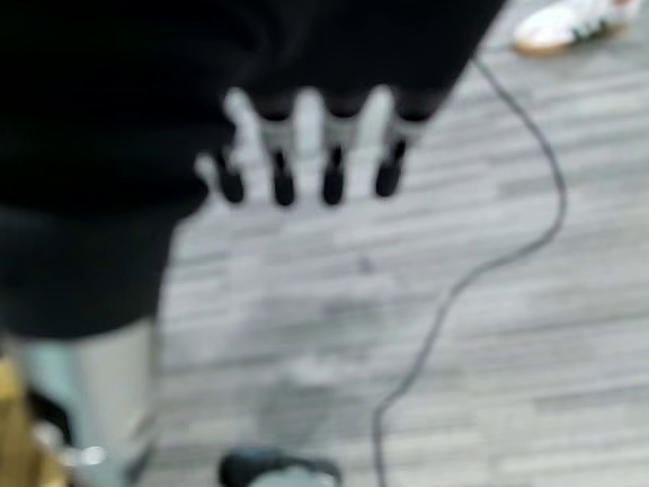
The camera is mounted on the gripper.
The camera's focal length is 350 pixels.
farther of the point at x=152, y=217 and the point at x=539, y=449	the point at x=539, y=449
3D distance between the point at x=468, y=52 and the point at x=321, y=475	57.4 centimeters
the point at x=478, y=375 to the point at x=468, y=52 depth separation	44.2 centimeters
